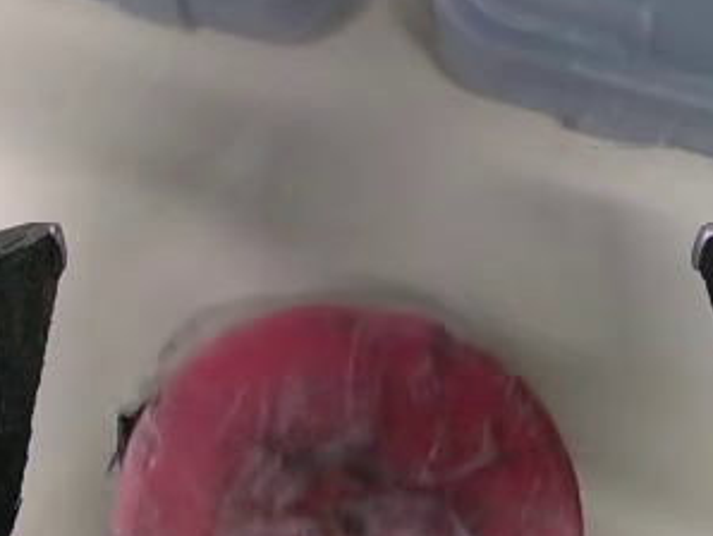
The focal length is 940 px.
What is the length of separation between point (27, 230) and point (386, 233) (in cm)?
5.8

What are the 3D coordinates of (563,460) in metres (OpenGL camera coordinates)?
(0.023, -0.022, -0.111)

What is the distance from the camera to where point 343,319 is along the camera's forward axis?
115 millimetres

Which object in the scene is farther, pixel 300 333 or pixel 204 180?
pixel 204 180

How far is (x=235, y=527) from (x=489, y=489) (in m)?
0.03

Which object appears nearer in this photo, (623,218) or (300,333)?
(300,333)

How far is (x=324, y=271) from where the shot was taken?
136mm

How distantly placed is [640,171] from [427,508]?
68 millimetres

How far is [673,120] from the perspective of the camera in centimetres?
13.3

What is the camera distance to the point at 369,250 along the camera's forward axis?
0.14 metres

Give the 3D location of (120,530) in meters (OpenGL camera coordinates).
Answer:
(-0.026, -0.028, -0.103)

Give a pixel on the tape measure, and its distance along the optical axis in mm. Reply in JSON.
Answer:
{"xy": [343, 532], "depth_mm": 103}

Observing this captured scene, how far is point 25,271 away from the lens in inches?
3.49

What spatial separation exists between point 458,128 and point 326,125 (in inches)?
0.80

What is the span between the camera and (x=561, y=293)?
138 mm

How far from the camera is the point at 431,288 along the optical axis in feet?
0.45

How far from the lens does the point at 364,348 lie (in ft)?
0.37
